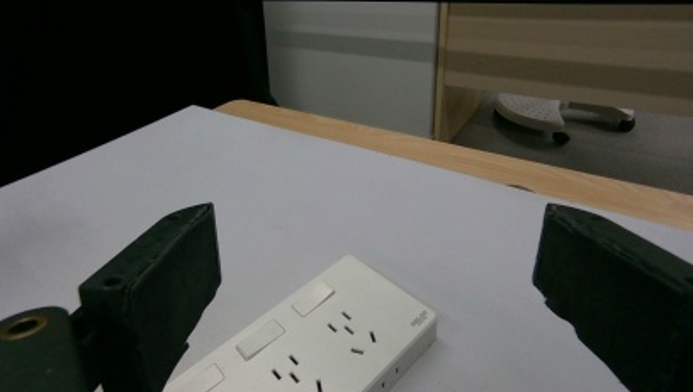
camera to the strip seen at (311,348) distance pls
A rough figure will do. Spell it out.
Twenty-two centimetres
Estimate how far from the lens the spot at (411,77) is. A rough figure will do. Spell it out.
One hundred fifty centimetres
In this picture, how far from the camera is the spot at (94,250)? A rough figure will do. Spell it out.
Thirty-five centimetres
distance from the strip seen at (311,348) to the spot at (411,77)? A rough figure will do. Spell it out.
One hundred forty-three centimetres
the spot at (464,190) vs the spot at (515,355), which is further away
The spot at (464,190)
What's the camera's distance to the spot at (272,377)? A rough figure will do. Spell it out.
Twenty-one centimetres
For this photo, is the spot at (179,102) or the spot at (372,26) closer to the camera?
The spot at (179,102)
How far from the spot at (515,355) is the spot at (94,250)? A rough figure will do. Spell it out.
Thirty-seven centimetres
